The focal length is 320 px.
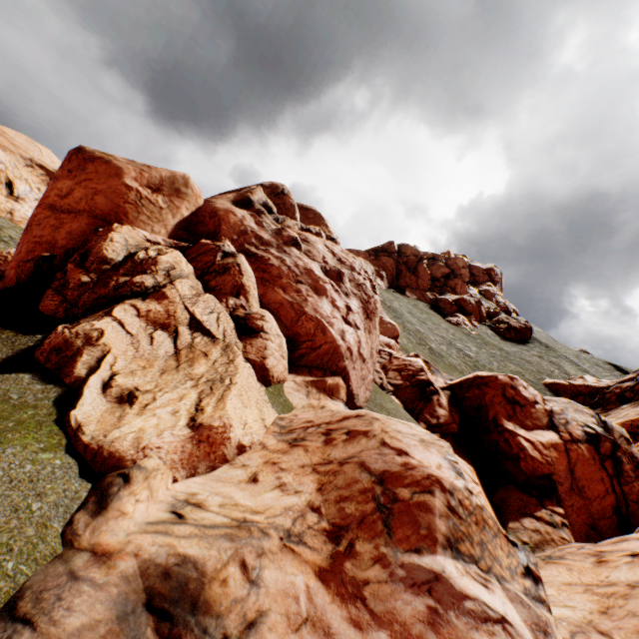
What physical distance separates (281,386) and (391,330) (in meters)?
20.9

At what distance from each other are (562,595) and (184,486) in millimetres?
9298

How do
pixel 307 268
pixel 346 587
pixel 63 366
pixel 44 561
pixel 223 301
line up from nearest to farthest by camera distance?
pixel 44 561, pixel 346 587, pixel 63 366, pixel 223 301, pixel 307 268

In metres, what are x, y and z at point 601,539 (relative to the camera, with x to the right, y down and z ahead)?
(10.76, 8.40, 12.19)

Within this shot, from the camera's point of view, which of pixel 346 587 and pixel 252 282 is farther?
pixel 252 282

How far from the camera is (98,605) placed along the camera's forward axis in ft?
8.89

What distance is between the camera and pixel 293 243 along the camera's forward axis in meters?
12.4

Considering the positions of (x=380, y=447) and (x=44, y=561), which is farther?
(x=380, y=447)

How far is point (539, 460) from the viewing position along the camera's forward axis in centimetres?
1254

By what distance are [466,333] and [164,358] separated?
56.9m

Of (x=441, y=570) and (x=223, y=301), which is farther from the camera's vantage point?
(x=223, y=301)

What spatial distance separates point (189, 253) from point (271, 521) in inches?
327

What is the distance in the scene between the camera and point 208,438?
509cm

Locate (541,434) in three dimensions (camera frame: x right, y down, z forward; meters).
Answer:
(9.44, 4.90, 13.57)

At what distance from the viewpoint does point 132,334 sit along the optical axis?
20.1 feet

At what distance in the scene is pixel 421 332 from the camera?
1754 inches

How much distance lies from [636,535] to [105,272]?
624 inches

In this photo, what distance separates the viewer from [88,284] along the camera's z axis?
21.9 feet

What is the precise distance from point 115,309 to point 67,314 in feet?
3.96

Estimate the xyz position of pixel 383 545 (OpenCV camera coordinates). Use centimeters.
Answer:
(81, 283, 400)

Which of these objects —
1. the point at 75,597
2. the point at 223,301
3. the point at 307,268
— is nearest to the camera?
the point at 75,597

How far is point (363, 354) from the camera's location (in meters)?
11.4

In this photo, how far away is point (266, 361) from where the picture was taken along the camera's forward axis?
8.02m
